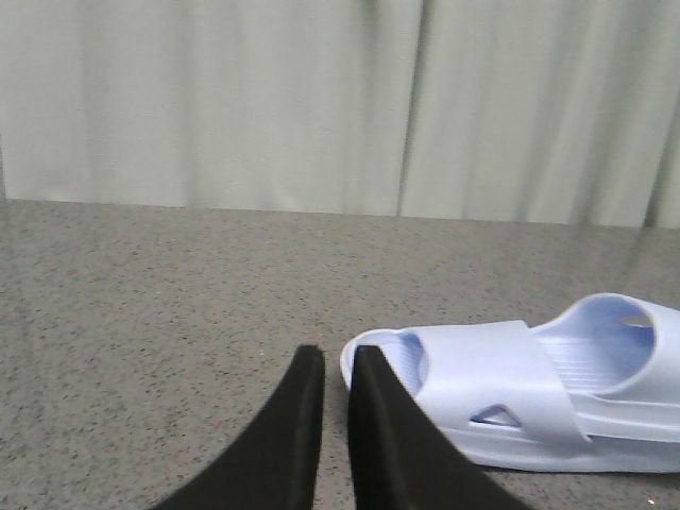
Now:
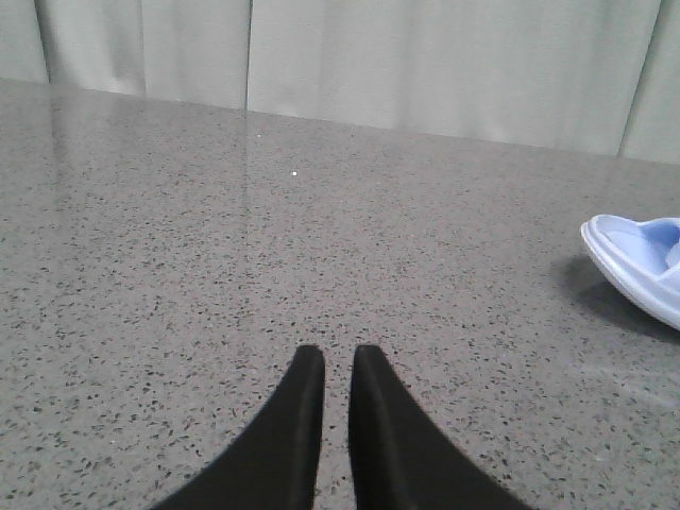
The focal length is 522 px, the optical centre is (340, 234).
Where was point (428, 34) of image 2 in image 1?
[207, 111]
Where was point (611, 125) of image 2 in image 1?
[388, 189]
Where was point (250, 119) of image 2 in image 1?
[7, 209]
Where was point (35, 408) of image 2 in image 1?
out of view
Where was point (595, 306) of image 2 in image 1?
hidden
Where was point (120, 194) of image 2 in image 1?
out of view
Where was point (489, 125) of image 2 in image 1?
[280, 195]
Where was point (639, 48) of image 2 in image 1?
[402, 122]
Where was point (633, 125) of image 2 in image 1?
[406, 188]
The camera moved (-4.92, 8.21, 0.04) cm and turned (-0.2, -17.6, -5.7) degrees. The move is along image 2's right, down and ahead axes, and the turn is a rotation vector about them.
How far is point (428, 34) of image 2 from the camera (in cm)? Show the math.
Same point in image 1: (207, 111)
Lens distortion: small
Corrected for the turn = (207, 111) rotated by (0.2, 17.6, 5.7) degrees = (382, 108)
Parallax in y = 108 - 34 = 74 px
Pixels from centre = 108 - 234 = -126 px
Depth = (focal length · move down - pixels from centre · move ahead) / parallax = (522 · 8.21 - (-126) · 0.04) / 74 = (4285.62 - (-5.04)) / 74 = 4290.66 / 74 = 58.0 cm
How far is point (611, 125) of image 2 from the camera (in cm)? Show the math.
Same point in image 1: (388, 189)
Lens distortion: small
Corrected for the turn = (388, 189) rotated by (0.2, 17.6, 5.7) degrees = (565, 197)
Parallax in y = 197 - 125 = 72 px
Pixels from centre = 197 - 234 = -37 px
Depth = (focal length · move down - pixels from centre · move ahead) / parallax = (522 · 8.21 - (-37) · 0.04) / 72 = (4285.62 - (-1.48)) / 72 = 4287.1 / 72 = 59.5 cm
